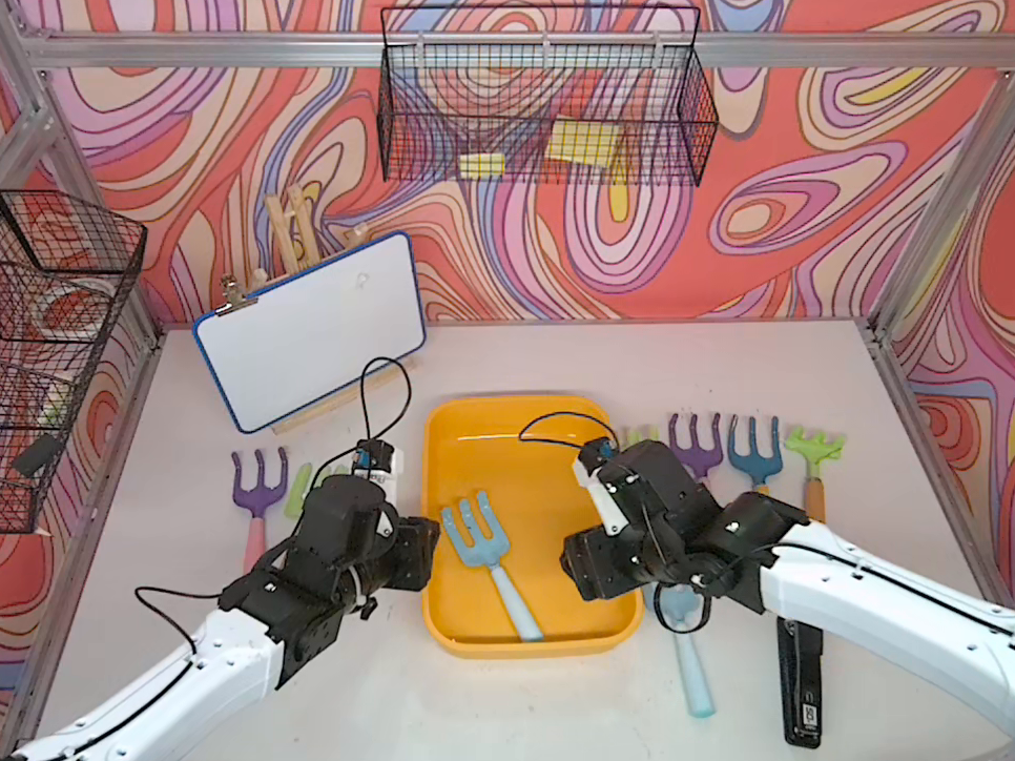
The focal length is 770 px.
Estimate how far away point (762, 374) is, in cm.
117.8
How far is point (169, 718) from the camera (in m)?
0.49
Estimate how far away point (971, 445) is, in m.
1.05
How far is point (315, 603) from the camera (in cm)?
61.2
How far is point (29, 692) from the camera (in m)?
0.92
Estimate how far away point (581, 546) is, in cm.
73.7
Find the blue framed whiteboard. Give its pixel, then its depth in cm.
(261, 351), 92.8 cm
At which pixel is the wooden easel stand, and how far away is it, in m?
(291, 239), 0.928 m
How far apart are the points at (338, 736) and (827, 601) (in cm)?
55.8
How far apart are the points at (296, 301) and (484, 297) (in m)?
0.38
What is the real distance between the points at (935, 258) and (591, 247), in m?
0.51
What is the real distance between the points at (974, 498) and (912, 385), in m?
0.21
